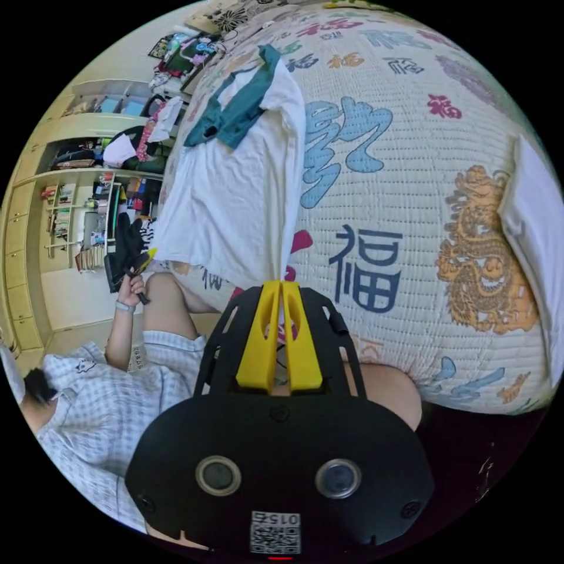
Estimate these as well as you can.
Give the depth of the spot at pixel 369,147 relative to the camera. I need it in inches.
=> Around 5.6 inches.
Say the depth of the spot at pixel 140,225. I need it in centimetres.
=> 54.6 centimetres, roughly.
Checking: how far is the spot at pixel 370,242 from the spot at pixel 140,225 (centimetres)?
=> 85.9 centimetres
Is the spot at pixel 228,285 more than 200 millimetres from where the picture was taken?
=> Yes
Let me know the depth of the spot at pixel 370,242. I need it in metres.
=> 0.167 metres from the camera.
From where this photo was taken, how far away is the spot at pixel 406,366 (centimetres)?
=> The camera is 16.0 centimetres from the spot at pixel 406,366.
